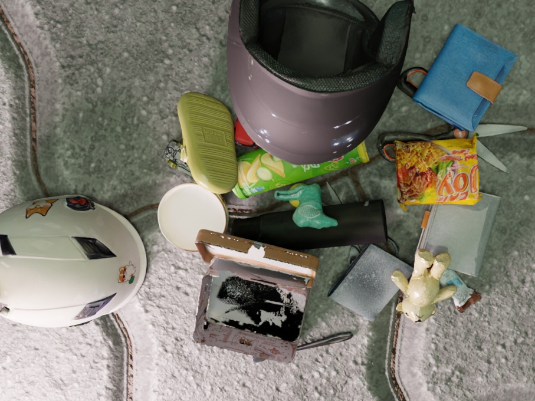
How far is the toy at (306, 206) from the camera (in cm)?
82.2
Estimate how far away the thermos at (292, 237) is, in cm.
85.0
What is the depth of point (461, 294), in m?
0.866
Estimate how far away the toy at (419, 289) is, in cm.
84.2
